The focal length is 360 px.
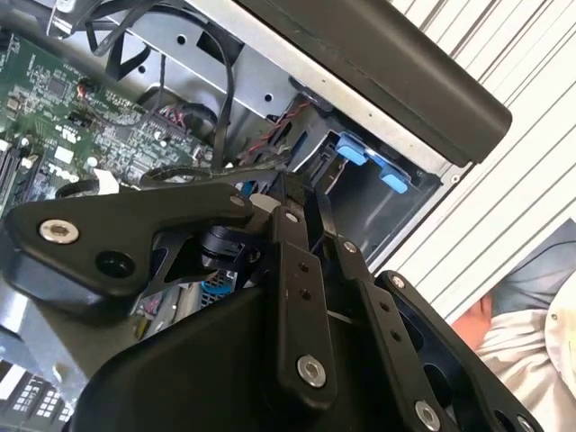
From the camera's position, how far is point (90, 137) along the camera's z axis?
1.000 feet

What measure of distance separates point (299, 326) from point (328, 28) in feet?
0.42

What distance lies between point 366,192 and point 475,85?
107 mm

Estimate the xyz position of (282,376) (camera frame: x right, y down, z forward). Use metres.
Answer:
(-0.001, 0.027, 0.060)

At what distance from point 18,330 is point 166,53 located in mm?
188

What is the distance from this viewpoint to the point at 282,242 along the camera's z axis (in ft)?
0.32

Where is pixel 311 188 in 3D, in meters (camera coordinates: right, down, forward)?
(0.011, -0.012, 0.155)

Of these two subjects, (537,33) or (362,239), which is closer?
(362,239)

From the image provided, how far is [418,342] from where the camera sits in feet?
0.34

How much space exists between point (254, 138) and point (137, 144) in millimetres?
104

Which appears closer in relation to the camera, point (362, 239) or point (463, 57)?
point (362, 239)

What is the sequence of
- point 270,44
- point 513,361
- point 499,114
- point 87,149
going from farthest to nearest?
point 513,361
point 87,149
point 499,114
point 270,44

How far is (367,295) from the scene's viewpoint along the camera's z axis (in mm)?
95

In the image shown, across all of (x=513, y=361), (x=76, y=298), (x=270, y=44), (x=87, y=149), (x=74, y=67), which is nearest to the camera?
(x=76, y=298)

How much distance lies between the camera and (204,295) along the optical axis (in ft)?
0.94

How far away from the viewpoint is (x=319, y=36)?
0.490 feet

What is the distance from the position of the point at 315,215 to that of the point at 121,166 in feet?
0.80

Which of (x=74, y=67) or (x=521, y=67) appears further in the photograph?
(x=521, y=67)

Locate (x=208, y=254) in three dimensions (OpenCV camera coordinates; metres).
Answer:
(-0.023, 0.012, 0.106)

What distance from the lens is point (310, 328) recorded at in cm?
7.3

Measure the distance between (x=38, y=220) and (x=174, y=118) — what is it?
0.825 ft

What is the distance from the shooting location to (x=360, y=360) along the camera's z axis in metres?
0.08

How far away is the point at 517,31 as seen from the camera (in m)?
0.32
